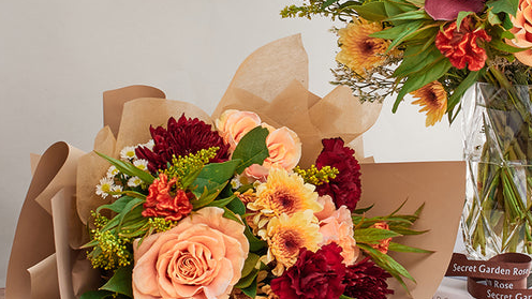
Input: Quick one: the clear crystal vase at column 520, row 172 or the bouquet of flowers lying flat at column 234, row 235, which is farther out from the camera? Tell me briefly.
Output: Probably the clear crystal vase.
